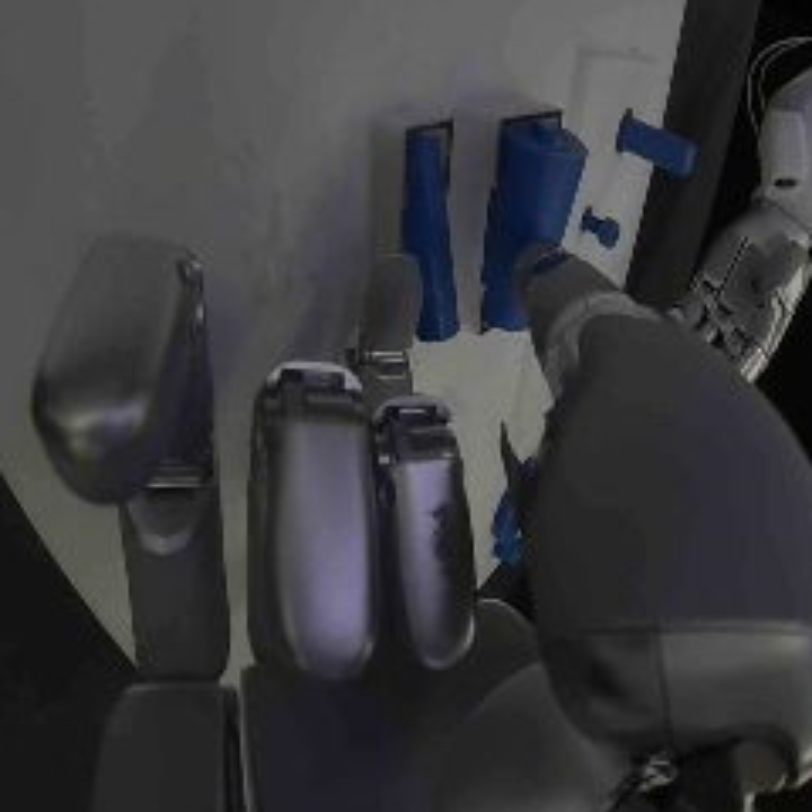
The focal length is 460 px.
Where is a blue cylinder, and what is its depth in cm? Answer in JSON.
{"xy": [543, 167], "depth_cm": 14.2}
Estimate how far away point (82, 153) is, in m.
0.068
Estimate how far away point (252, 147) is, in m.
0.098
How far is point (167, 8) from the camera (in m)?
0.070
